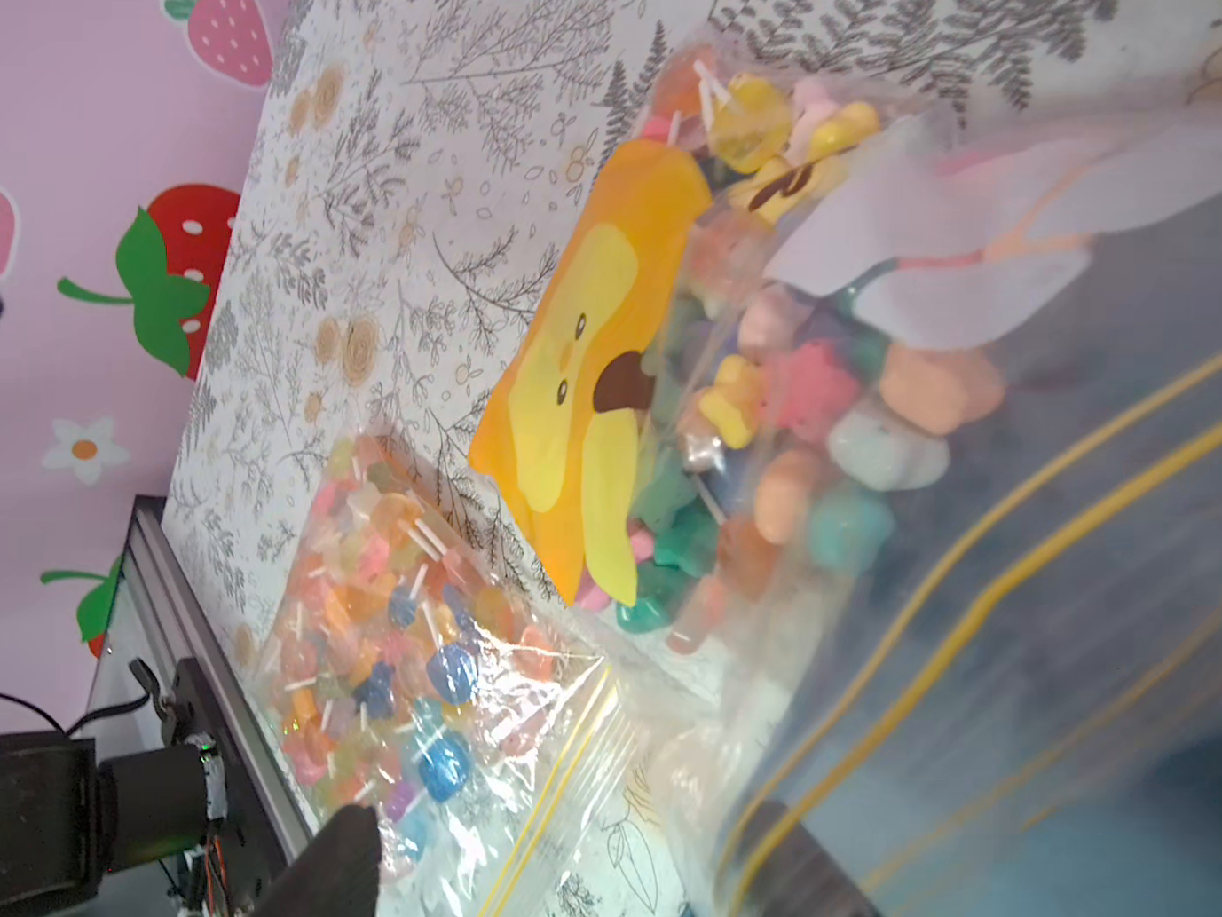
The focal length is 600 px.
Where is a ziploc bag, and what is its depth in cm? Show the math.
Position in the image: (433, 700)
Opposite edges: (327, 468), (536, 909)
Span in pixels = √((536 - 327)² + (909 - 468)²) = 488 px
Physical span ≈ 20.6 cm
Distance = focal length · physical span / span in pixels = 600 · 20.6 / 488 = 25.3 cm
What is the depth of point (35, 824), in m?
0.29
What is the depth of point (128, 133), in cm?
47.4
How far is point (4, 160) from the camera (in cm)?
43.6
